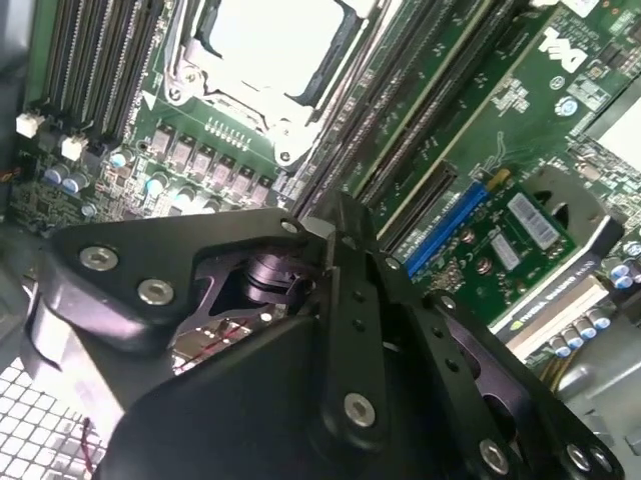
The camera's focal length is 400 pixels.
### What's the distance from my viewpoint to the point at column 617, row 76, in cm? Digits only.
16.1

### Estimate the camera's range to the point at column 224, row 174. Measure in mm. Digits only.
190

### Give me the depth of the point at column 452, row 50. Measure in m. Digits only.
0.158

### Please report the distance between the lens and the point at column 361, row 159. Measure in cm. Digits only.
18.6

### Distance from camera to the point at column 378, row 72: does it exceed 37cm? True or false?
false

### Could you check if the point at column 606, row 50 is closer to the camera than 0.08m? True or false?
false

